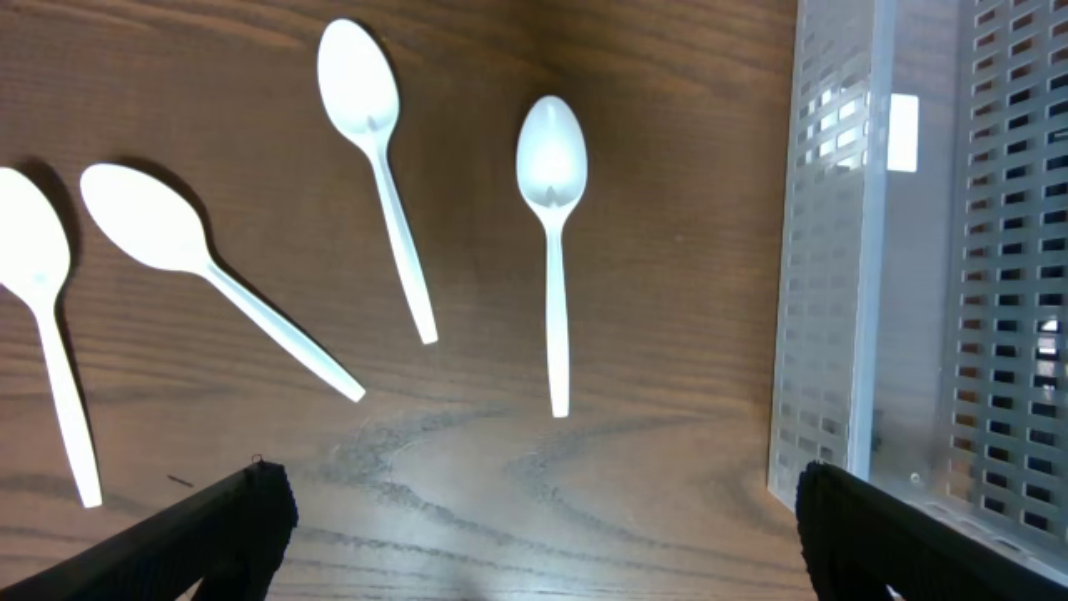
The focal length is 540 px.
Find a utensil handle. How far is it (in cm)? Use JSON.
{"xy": [302, 348], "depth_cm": 28.2}
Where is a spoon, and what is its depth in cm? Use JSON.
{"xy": [146, 217], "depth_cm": 26.8}
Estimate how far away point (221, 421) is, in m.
0.278
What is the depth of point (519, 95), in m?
0.296
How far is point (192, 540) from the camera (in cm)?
7.0
